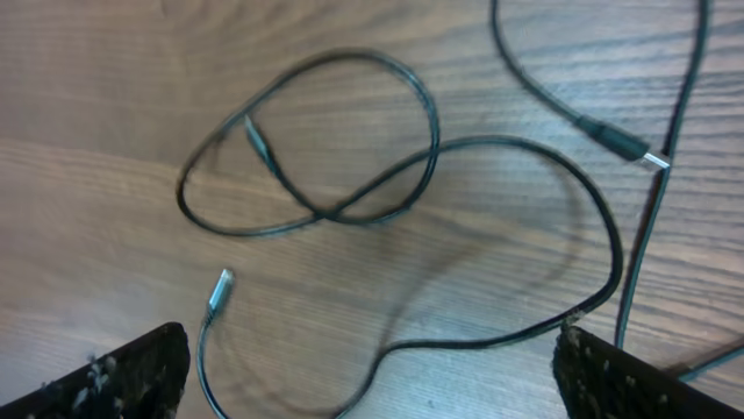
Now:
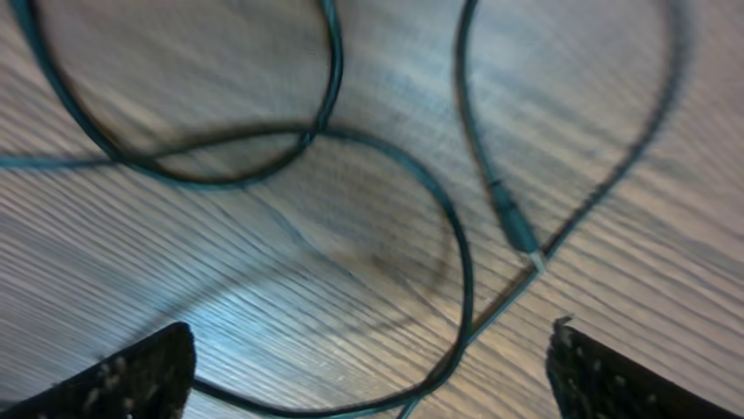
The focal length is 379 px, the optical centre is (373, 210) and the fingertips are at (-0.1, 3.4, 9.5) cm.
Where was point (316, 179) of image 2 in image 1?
[451, 181]
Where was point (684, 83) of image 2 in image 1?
out of view
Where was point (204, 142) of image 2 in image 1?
[366, 190]
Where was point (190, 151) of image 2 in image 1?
[364, 199]
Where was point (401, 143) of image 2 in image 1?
[495, 131]
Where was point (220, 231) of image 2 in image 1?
[406, 243]
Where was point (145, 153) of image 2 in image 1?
[334, 209]
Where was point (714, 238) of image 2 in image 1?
out of view
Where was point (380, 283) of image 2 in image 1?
[534, 237]
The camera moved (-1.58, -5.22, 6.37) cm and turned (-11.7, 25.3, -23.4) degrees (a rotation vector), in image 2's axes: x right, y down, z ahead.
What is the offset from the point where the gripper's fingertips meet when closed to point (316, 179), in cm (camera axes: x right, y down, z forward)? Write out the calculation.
Match in image 1: (451, 181)
Lens distortion: small
With the camera's turn undone = (451, 181) rotated by (11.7, -25.3, 23.4) degrees = (307, 102)
Shift in y = 102 - 179 = -77 px
Pixels from centre = 102 - 210 = -108 px
Depth = (focal length · move down - pixels from centre · move ahead) / shift = (379 · (-5.22) - (-108) · 6.37) / (-77) = (-1978.38 - (-687.96)) / (-77) = -1290.42 / (-77) = 16.8 cm
Right of the camera = (x - centre x) · depth / focal length = (316 - 373) · 16.8 / 379 = -2.5 cm
Down from the camera = (y - centre y) · depth / focal length = (179 - 210) · 16.8 / 379 = -1.4 cm
From the fingertips = (right, down, depth) - fingertips = (-2.5, -1.4, 16.8) - (-0.1, 3.4, 9.5) = (-2.4, -4.8, 7.3) cm
Is that point where the fingertips would close? no
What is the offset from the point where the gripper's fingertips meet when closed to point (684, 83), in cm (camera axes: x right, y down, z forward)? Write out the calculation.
Match in image 1: out of view, so can't triangulate
Depth ≈ 16.8 cm
Right of the camera ≈ 14.0 cm
Down from the camera ≈ -5.7 cm
From the fingertips = (right, down, depth) - fingertips = (14.0, -5.7, 16.8) - (-0.1, 3.4, 9.5) = (14.1, -9.1, 7.3) cm
Is that point where the fingertips would close? no
